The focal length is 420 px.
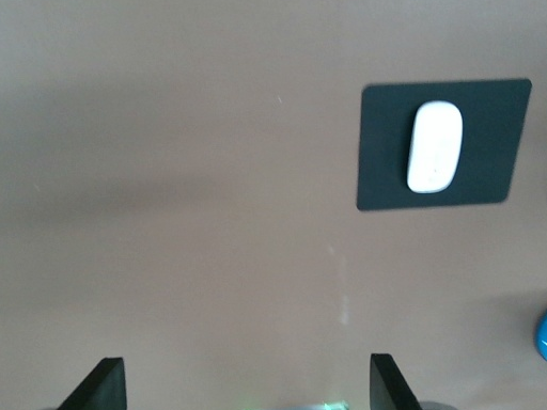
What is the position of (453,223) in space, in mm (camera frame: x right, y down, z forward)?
(246, 26, 563)

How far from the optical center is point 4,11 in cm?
41.7

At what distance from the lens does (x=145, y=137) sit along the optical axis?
482 millimetres

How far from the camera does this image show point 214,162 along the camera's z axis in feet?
1.644

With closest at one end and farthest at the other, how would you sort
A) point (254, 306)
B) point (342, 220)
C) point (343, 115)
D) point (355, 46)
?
point (355, 46), point (343, 115), point (342, 220), point (254, 306)

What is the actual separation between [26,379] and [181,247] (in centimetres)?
33.8

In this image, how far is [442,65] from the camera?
472mm

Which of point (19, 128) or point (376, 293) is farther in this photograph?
point (376, 293)

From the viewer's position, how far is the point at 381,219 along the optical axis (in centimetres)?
55.2

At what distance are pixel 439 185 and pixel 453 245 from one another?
4.17 inches

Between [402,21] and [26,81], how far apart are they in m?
0.414

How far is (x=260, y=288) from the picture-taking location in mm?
585

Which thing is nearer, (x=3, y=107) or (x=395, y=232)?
(x=3, y=107)

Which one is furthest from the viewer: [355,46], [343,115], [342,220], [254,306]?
[254,306]

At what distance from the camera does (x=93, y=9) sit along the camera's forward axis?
422 mm

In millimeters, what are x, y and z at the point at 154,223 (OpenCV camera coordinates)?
(-152, 24, 530)

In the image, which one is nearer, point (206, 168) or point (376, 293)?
point (206, 168)

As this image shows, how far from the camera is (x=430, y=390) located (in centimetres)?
70.1

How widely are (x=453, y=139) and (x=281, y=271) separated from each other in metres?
0.280

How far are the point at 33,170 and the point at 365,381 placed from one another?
581 millimetres

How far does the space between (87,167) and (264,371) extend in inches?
15.95

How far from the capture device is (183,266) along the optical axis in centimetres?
56.0

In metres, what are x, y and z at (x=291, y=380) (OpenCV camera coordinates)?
(0.029, 0.284, 0.666)
